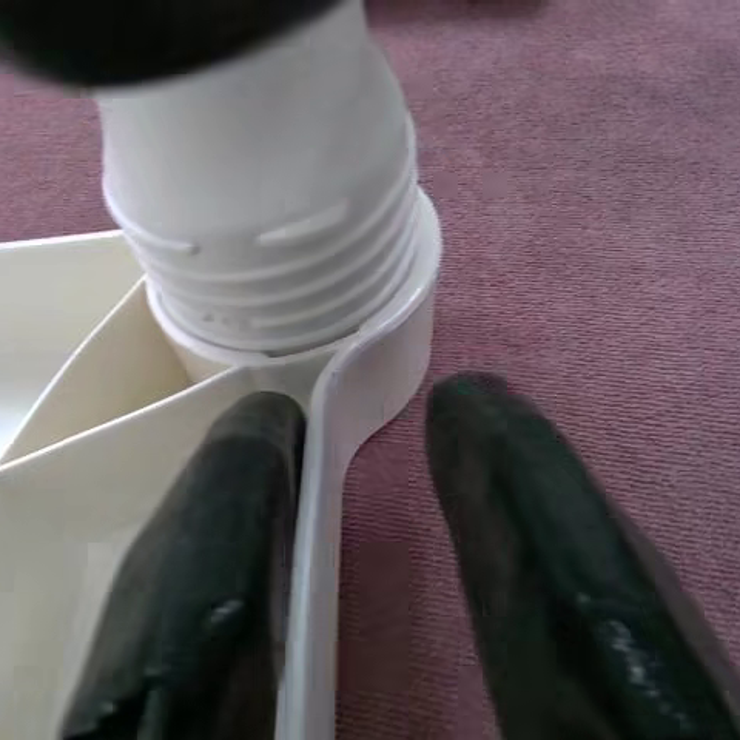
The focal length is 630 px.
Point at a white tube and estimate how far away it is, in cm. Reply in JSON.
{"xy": [264, 196], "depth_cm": 8.4}
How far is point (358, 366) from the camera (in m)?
0.108
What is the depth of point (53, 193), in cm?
20.3
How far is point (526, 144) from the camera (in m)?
0.180
